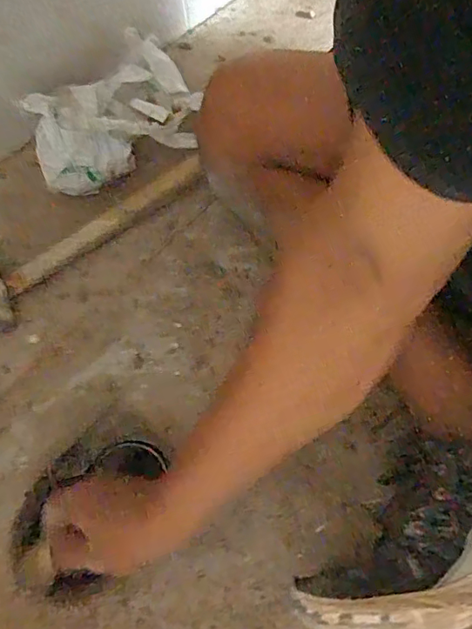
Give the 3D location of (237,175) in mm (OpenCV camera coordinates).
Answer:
(2, -154, 551)

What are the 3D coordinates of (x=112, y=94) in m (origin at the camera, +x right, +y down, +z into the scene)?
(-0.130, -0.234, 0.529)

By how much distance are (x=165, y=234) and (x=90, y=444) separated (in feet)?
0.754

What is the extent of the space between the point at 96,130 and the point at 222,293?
210mm

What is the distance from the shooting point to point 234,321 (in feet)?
1.746

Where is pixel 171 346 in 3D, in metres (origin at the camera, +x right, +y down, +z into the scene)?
(-0.067, 0.031, 0.534)

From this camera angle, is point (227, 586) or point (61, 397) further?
point (61, 397)

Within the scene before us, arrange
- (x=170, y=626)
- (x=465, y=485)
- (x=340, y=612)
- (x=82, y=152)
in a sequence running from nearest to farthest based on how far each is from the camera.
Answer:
(x=340, y=612)
(x=465, y=485)
(x=170, y=626)
(x=82, y=152)

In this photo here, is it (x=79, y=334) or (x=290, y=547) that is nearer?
(x=290, y=547)

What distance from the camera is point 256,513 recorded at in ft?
1.599

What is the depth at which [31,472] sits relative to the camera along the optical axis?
499mm

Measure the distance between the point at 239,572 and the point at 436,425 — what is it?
214mm

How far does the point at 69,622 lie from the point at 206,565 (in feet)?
0.412

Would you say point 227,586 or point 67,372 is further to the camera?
point 67,372

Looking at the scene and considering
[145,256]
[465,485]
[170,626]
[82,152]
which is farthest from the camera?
[145,256]

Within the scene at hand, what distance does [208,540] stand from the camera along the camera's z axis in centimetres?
47.7

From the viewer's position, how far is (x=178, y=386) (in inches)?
20.57

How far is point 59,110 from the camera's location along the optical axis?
19.77 inches

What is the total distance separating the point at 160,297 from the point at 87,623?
0.981 feet

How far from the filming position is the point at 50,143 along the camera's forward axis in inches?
19.77

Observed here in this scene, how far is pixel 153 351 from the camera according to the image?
53.3 cm

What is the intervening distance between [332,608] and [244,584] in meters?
0.116

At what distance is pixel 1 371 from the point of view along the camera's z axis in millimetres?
527
